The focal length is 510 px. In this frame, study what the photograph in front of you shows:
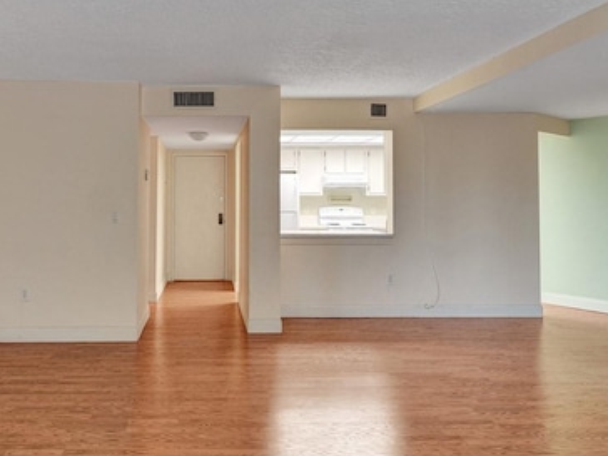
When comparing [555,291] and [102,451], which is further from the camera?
[555,291]

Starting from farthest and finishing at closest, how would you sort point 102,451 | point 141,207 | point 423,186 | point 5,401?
point 423,186 > point 141,207 > point 5,401 > point 102,451

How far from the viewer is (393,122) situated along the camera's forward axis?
609 cm

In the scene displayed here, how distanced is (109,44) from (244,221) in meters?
2.48

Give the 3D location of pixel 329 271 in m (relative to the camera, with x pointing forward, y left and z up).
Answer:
(6.04, -0.25, -0.49)

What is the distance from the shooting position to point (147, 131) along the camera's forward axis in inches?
212

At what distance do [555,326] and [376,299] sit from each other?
71.7 inches

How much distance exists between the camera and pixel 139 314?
4.78m

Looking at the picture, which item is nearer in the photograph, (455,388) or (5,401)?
(5,401)

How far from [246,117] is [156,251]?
8.35 ft

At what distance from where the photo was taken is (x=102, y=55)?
3666 mm

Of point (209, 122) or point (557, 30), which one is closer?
point (557, 30)

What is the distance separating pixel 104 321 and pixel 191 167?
168 inches

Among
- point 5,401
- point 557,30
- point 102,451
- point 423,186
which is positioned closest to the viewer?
point 102,451

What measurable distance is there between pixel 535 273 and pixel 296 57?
161 inches

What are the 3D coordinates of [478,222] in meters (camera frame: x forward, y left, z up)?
(6.33, -1.93, 0.07)

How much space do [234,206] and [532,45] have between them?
447 cm

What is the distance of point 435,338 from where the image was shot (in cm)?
524

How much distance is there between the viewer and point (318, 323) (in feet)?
18.8

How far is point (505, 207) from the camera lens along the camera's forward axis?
21.0ft

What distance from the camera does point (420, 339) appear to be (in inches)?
203

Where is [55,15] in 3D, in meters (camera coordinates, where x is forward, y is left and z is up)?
(2.82, 1.50, 1.29)

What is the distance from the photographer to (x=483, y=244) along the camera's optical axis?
635 centimetres
